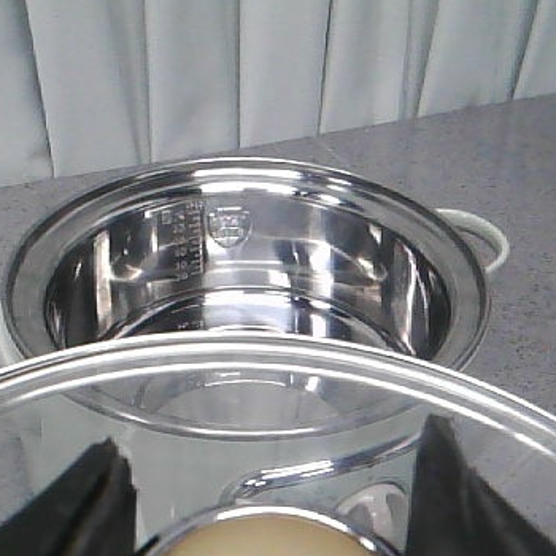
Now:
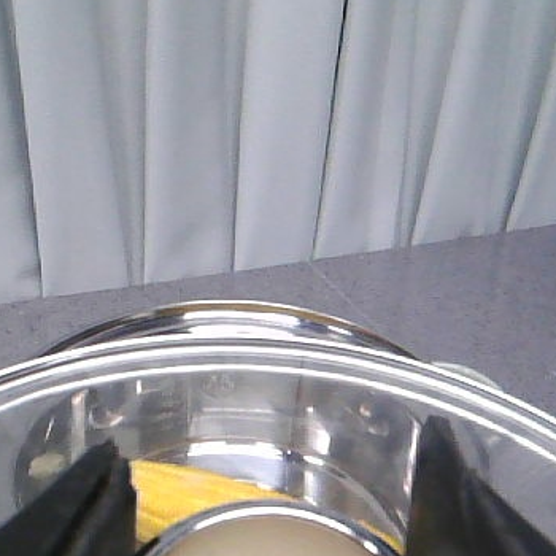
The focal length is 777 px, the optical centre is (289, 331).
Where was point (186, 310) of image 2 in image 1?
[195, 168]
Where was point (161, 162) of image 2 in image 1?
[162, 34]
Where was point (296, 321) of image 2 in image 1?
[302, 176]
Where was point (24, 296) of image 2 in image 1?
[36, 176]
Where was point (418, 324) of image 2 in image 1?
[424, 192]
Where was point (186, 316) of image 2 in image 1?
[196, 174]
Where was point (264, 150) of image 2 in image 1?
[265, 18]
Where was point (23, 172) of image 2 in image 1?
[26, 48]
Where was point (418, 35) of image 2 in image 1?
out of view
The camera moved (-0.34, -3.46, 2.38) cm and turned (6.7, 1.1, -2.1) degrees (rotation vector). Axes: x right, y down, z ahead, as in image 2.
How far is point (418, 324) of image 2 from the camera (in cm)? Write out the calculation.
In image 1: (424, 192)
Lens distortion: small
Without the rotation = (424, 192) rotated by (-6.7, -1.1, 2.1) degrees = (410, 289)
Disparity in y = 289 - 324 = -35 px
Pixels from centre = 289 - 331 = -42 px
Depth = (focal length * move down - pixels from centre * move ahead) / disparity = (777 * (-3.46) - (-42) * 2.38) / (-35) = (-2688.42 - (-99.96)) / (-35) = -2588.46 / (-35) = 74.0 cm
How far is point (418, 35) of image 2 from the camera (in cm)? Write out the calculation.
In image 1: out of view, so can't triangulate
Estimated depth ≈ 74.9 cm
